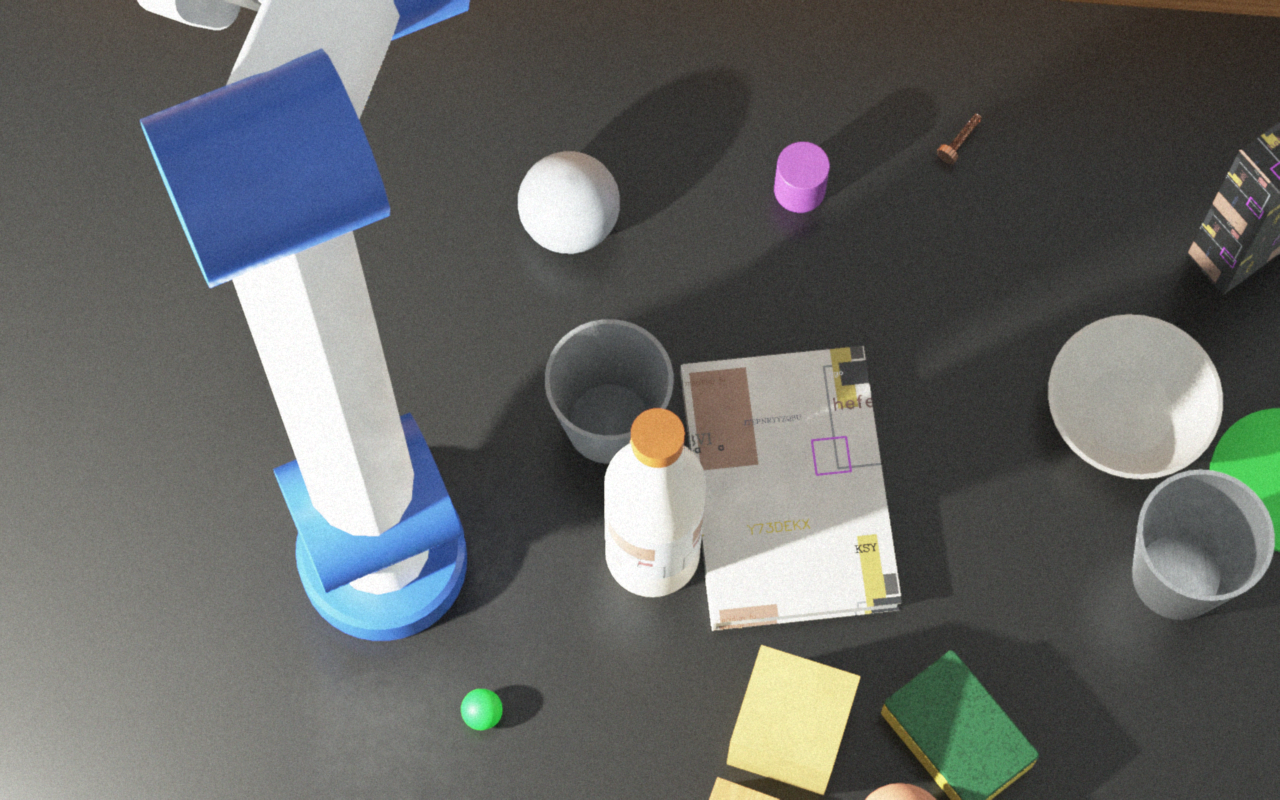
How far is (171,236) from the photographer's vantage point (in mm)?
1829

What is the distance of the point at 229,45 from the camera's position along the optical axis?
6.158 feet

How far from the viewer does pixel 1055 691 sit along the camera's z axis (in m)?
1.728

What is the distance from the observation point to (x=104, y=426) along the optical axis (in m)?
1.783

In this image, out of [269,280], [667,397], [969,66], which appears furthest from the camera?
[969,66]

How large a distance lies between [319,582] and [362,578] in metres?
0.042

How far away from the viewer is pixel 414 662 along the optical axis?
1.732 m

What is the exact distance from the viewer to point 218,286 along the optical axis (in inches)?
71.54

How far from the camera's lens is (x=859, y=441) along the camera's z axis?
1.765 m

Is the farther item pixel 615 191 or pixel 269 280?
pixel 615 191

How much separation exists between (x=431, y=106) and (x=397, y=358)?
7.22 inches

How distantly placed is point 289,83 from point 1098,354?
745 mm

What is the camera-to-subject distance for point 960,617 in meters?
1.744

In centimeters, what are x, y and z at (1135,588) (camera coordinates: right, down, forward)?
(31.5, 12.0, 175.0)

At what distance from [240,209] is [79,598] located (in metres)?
0.612

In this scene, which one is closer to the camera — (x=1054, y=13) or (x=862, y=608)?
(x=862, y=608)

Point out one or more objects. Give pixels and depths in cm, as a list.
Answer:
- bottle [654, 507]: 159.8 cm
- cylinder [801, 177]: 180.4 cm

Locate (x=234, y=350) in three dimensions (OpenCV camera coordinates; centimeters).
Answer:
(-26.6, -3.2, 180.2)
